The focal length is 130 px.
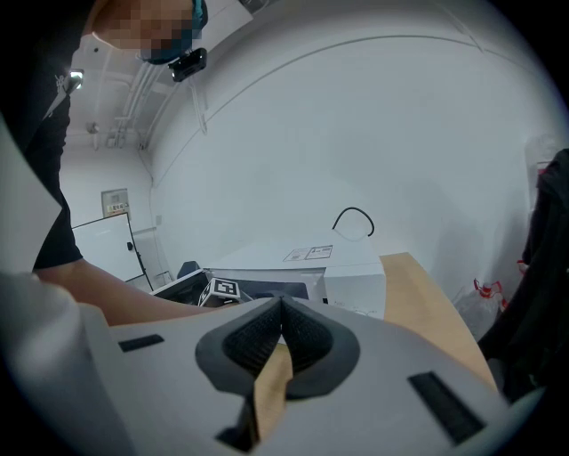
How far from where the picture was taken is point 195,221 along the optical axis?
117.1cm

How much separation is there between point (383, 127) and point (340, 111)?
23.2 centimetres

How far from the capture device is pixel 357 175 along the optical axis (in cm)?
58.1

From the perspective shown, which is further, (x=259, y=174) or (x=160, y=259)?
(x=160, y=259)

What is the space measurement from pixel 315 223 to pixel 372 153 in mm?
463

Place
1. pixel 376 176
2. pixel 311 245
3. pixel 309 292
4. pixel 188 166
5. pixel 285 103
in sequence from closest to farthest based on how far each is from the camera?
1. pixel 309 292
2. pixel 311 245
3. pixel 376 176
4. pixel 285 103
5. pixel 188 166

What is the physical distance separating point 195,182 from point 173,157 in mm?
603

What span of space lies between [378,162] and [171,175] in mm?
1947

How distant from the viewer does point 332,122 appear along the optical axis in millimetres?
564

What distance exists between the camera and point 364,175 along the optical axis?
567mm

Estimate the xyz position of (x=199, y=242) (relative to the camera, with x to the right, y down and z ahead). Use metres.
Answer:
(-0.847, 0.156, 1.210)

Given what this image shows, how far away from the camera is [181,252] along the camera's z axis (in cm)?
143.2

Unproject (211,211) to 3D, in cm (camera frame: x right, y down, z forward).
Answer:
(-61.3, -13.1, 104.2)

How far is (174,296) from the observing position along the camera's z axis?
9.74 inches

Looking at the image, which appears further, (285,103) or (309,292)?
(285,103)

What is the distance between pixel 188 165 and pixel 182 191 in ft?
0.91

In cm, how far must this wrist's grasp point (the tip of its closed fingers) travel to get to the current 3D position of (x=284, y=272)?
11.0

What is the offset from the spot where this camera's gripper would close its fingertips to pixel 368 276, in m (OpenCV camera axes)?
(0.102, 0.003, 0.026)

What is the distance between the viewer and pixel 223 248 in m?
1.07

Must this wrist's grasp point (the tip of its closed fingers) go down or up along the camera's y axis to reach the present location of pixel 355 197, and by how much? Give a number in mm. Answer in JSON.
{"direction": "up", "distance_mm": 200}

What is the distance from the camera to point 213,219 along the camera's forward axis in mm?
1046

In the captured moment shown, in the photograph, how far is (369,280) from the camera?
0.435ft

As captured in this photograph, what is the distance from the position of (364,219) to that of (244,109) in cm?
103.5

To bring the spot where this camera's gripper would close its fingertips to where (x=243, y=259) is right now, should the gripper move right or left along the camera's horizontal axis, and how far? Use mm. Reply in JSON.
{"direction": "left", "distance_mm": 93}

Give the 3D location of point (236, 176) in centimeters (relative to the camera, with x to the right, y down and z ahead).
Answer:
(-33.4, -34.8, 86.8)

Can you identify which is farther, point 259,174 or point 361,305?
point 259,174

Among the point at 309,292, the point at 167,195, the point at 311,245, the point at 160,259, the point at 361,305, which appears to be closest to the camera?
the point at 361,305
